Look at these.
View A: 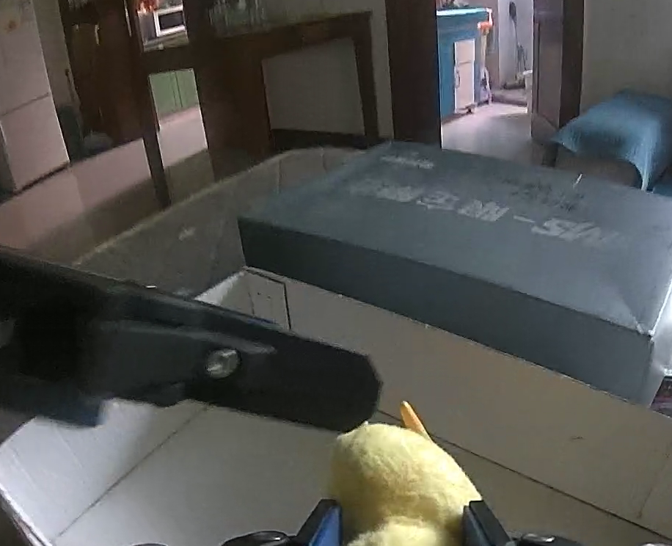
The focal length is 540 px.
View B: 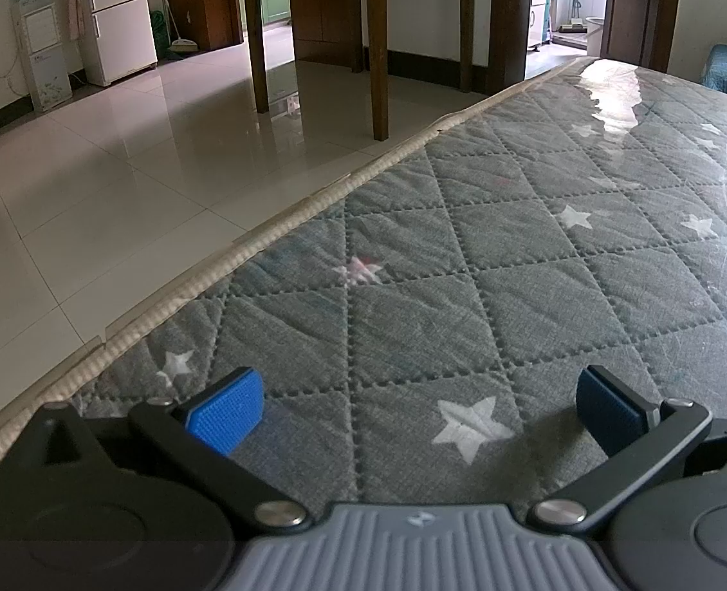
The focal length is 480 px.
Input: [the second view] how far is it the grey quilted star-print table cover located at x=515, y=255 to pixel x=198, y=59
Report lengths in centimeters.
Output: 375.4 cm
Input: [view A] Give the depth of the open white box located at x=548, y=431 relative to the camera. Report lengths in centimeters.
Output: 21.9 cm
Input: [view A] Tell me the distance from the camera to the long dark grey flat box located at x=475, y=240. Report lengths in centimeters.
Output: 31.2 cm
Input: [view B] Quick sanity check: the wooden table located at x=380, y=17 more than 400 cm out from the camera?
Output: no
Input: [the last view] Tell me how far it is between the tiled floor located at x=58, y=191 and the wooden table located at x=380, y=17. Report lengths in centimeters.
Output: 153.8 cm
